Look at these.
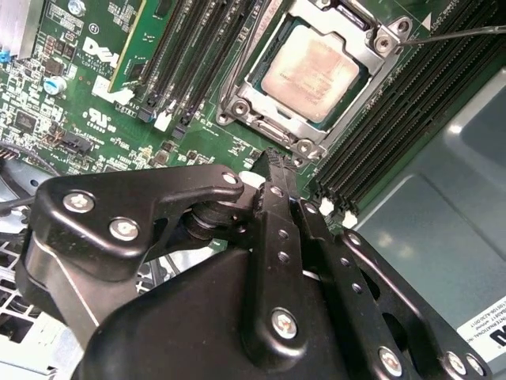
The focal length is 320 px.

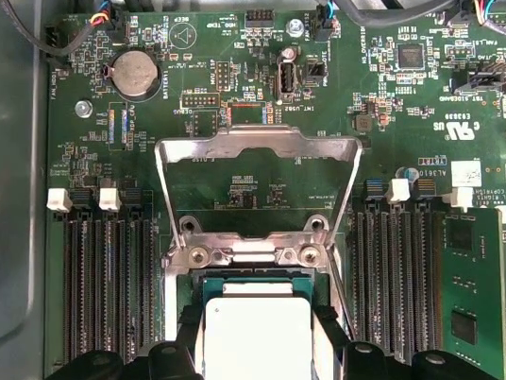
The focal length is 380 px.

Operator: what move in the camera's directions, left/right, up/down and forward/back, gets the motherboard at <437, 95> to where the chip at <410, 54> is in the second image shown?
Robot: left 12 mm / up 18 mm / forward 1 mm
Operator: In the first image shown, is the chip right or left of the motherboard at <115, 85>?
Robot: right
